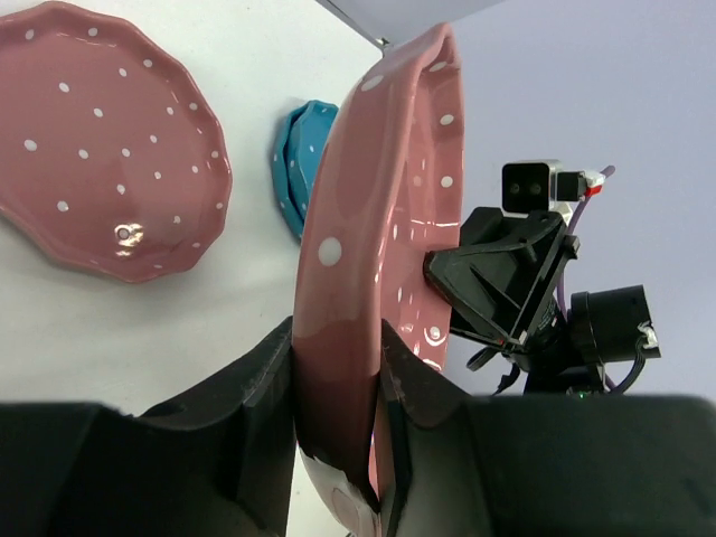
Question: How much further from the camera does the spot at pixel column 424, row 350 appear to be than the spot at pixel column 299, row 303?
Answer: 139 mm.

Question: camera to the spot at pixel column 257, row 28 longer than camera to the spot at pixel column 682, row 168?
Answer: No.

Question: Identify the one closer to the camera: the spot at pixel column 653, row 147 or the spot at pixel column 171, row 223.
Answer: The spot at pixel column 171, row 223.

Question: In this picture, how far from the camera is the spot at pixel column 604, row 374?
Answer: 349 mm.

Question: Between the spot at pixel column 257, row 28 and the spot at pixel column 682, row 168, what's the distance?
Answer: 607 mm.

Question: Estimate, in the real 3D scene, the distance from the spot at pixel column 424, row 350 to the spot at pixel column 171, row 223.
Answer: 238 mm.

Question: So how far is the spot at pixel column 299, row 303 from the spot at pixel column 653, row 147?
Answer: 718 mm.

